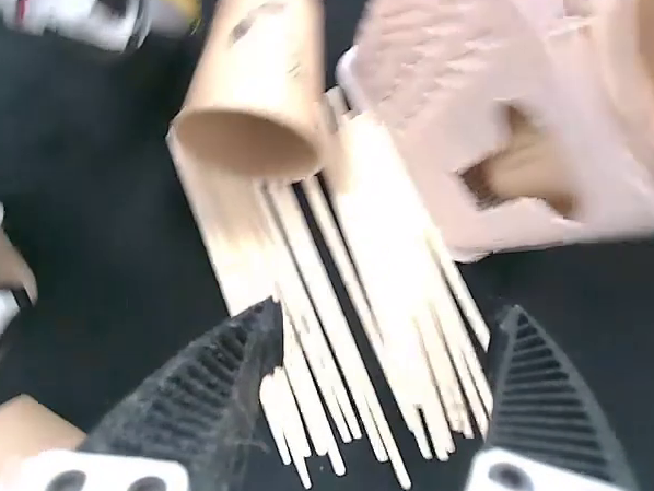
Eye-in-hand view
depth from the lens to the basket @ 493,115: 19.3 centimetres.
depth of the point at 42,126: 26.4 centimetres.
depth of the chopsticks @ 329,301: 28.4 centimetres.
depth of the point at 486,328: 30.0 centimetres.
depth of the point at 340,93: 29.4 centimetres.
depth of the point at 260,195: 28.2 centimetres.
